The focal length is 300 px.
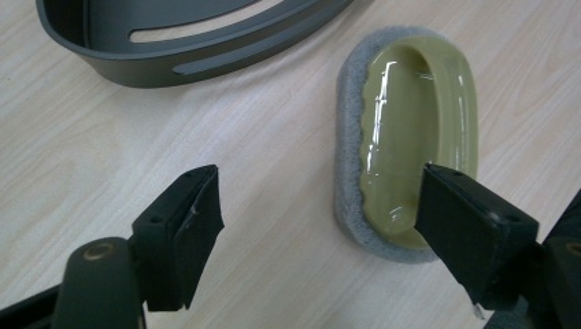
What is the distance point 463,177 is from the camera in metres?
0.088

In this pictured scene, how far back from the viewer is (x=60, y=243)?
0.158 m

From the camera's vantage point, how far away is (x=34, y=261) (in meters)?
0.156

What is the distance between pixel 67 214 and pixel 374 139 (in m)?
0.170

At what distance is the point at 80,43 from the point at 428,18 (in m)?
0.213

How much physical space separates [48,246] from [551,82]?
1.112 ft

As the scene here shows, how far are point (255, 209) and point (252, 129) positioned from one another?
47mm

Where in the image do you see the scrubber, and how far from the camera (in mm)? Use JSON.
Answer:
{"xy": [411, 137], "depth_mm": 152}

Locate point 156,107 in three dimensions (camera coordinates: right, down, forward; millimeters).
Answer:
(-77, -33, 171)

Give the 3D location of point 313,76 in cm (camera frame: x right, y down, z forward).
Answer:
(1.4, -5.6, 18.6)

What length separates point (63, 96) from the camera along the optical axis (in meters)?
0.163

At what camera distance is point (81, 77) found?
0.542ft

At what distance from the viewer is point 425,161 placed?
0.145 metres

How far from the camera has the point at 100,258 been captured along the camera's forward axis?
2.41 inches

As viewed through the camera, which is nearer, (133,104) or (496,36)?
(133,104)

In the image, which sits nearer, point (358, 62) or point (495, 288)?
point (495, 288)

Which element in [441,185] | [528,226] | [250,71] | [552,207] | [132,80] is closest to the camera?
[528,226]

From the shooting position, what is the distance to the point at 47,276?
156 millimetres
